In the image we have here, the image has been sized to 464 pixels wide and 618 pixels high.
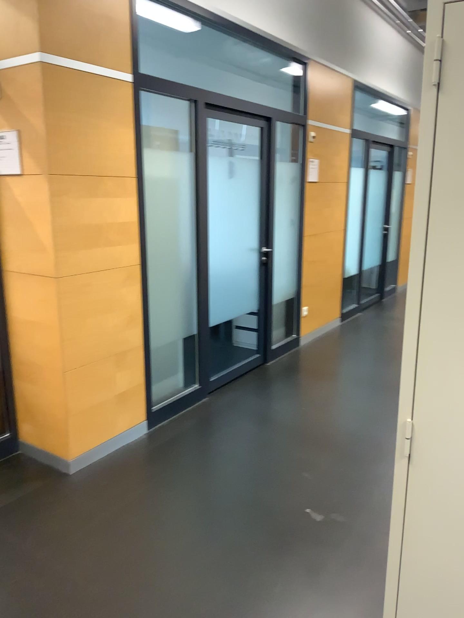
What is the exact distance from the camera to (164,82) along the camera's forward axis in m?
3.15

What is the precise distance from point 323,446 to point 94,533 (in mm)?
1413

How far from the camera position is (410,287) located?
1152mm

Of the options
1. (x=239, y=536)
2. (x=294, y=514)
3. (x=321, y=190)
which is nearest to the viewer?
(x=239, y=536)

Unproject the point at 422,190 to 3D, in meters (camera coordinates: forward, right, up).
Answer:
(1.08, 0.40, 0.23)

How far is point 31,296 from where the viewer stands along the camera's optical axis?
9.14 ft

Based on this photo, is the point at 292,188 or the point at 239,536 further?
the point at 292,188

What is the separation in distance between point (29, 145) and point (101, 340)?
3.57 ft

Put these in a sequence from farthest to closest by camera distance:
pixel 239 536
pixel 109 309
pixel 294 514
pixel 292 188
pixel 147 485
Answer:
pixel 292 188
pixel 109 309
pixel 147 485
pixel 294 514
pixel 239 536

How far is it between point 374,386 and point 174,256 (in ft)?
6.05

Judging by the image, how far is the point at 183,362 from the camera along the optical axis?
12.1ft

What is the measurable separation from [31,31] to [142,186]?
102 cm

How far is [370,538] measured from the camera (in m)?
2.25

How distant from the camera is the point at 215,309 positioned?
4227 mm

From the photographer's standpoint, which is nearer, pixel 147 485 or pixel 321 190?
pixel 147 485

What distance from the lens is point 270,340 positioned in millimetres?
4531

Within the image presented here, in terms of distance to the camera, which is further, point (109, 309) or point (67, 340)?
point (109, 309)

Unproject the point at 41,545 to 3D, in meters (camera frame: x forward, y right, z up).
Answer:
(2.20, -0.81, -1.04)

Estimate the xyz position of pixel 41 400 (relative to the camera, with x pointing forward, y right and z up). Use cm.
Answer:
(288, -106, -55)

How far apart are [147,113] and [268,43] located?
1.43 meters

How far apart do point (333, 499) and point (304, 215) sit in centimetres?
290

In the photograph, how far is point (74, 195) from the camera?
2.62m

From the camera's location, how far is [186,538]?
7.37ft
